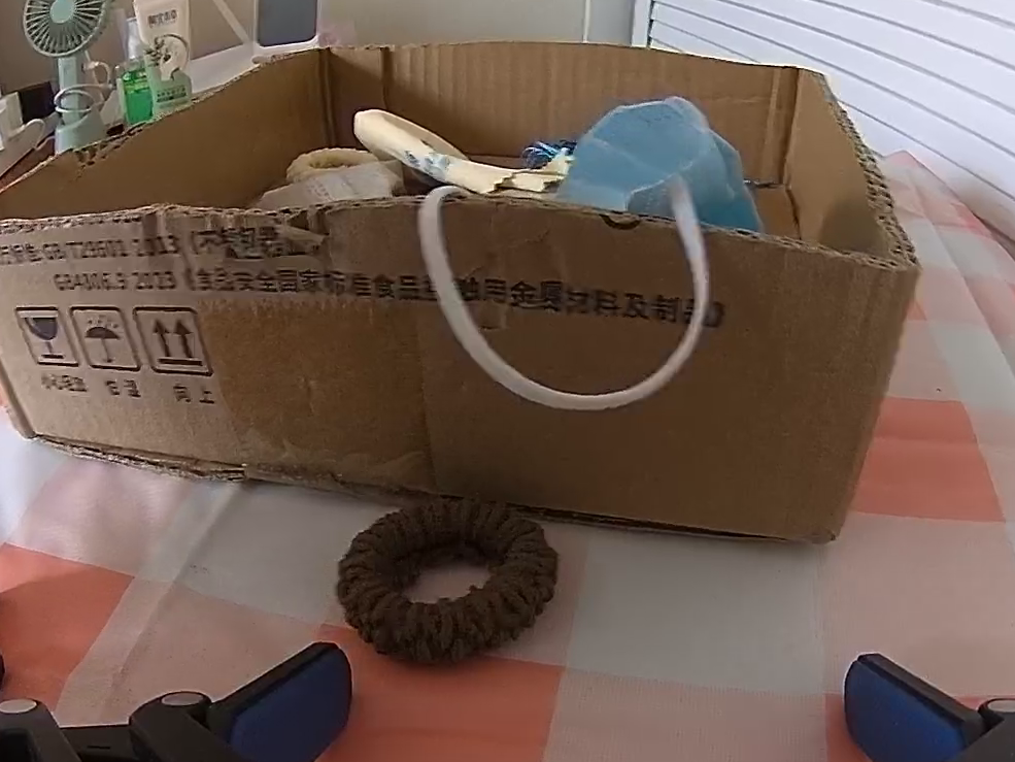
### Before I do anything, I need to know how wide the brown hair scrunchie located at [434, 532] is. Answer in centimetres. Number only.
4.7

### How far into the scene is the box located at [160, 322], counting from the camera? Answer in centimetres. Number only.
16.3

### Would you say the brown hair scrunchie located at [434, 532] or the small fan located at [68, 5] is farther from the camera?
small fan

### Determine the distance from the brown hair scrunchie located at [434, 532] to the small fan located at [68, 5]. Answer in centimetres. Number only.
79.4

